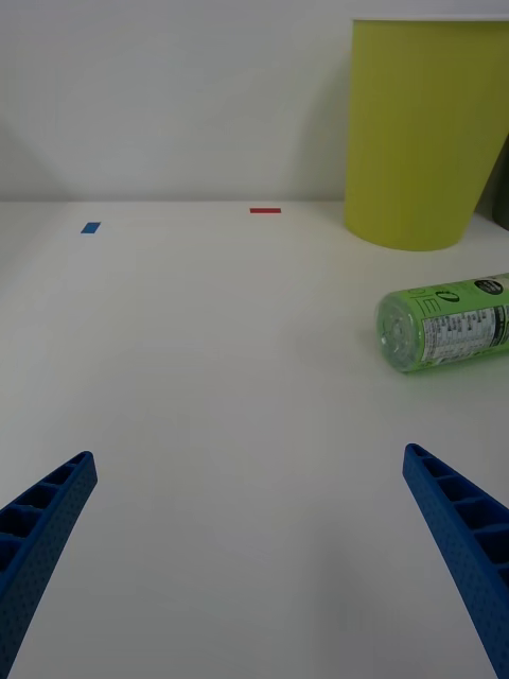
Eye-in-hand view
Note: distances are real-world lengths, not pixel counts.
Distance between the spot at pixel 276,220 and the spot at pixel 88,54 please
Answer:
321 millimetres.
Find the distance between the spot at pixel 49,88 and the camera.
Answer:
557 millimetres.
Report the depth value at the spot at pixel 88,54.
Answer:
534 millimetres.
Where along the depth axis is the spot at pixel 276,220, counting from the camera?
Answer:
585 millimetres.
